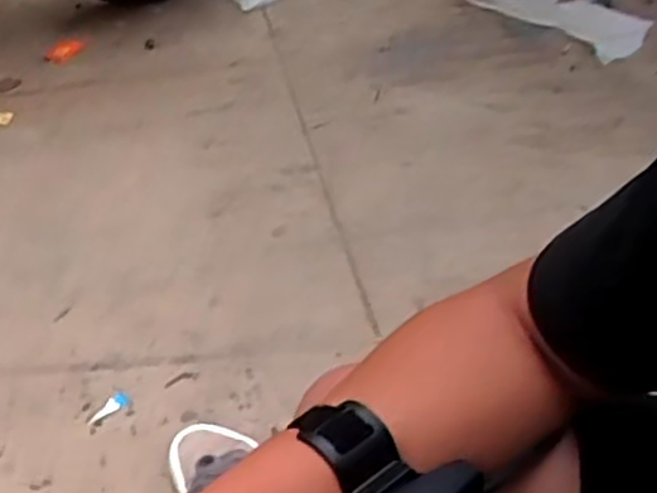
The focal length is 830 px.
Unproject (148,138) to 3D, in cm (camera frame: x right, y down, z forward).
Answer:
(-33.3, -20.0, 153.4)

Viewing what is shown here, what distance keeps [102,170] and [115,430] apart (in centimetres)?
54.7

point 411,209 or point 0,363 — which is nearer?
point 0,363

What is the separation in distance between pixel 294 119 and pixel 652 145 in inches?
24.35

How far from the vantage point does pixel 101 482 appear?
3.394 ft

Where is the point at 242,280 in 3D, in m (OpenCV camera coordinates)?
(-0.128, 0.051, 1.245)

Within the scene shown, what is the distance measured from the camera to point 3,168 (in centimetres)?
150.1

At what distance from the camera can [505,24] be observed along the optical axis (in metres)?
1.71

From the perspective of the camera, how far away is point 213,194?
4.493ft

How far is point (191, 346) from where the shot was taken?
3.840 ft

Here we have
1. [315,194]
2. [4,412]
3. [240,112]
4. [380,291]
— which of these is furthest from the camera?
[240,112]

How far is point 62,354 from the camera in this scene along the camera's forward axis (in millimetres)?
1179

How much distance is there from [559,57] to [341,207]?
23.38 inches

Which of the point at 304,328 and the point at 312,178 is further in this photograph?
the point at 312,178

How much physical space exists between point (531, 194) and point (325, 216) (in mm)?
333

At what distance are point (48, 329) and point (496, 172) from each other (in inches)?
29.58

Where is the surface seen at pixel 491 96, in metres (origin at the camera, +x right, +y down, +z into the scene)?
(0.303, -0.280, 1.543)

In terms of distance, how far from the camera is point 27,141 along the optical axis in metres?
1.54

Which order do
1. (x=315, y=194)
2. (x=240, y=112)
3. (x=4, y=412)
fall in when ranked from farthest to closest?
1. (x=240, y=112)
2. (x=315, y=194)
3. (x=4, y=412)

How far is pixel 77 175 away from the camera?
1.47 metres

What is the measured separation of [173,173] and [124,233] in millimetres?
150

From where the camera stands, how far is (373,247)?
4.262 ft

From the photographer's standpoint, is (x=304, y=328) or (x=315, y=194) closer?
(x=304, y=328)
